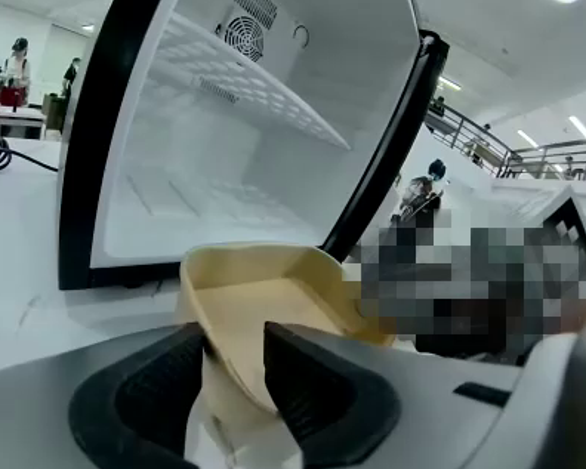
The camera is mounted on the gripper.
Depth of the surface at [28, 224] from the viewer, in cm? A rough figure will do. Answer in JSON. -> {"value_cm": 13}
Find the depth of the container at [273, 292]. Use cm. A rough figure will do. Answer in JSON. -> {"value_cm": 18}
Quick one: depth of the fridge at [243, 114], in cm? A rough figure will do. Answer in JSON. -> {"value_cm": 37}
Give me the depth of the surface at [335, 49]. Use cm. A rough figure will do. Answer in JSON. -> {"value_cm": 38}
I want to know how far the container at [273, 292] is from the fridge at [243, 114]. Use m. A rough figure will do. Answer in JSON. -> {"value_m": 0.34}
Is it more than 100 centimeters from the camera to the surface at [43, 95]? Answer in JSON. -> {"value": true}
